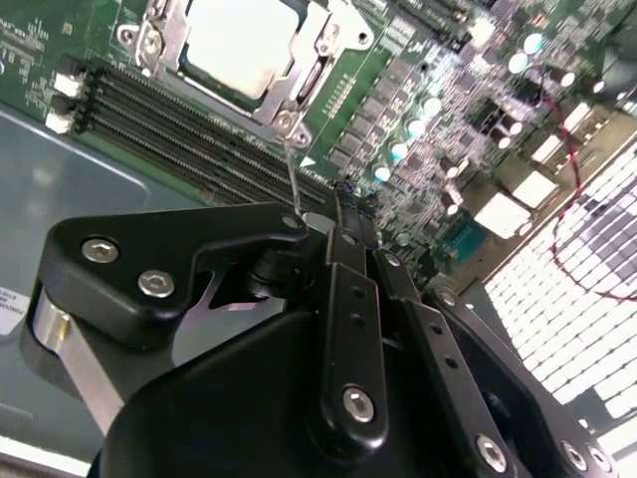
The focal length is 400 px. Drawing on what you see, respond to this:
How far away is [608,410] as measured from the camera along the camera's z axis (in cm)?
12.6

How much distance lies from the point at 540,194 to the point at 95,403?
0.20m

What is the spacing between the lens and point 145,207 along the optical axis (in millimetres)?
203

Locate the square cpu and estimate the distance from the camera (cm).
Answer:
[239, 45], 17.6 cm

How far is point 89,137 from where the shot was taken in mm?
205

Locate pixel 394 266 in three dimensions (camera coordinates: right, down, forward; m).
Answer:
(0.024, 0.009, 0.122)

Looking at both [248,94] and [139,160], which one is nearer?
[248,94]

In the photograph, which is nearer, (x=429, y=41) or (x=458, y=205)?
(x=429, y=41)

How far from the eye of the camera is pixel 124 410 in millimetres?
55

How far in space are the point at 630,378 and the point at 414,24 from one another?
0.524 ft

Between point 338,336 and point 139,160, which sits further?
point 139,160

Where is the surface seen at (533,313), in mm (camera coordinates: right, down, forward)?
(94, 33, 170)

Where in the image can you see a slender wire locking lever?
(292, 169)

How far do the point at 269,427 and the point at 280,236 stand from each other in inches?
2.08

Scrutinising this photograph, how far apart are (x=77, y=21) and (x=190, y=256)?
0.541 feet

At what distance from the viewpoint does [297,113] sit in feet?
0.63

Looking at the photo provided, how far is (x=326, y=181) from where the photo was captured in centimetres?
21.8

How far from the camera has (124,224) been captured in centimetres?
8.1

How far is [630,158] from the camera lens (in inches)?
6.41
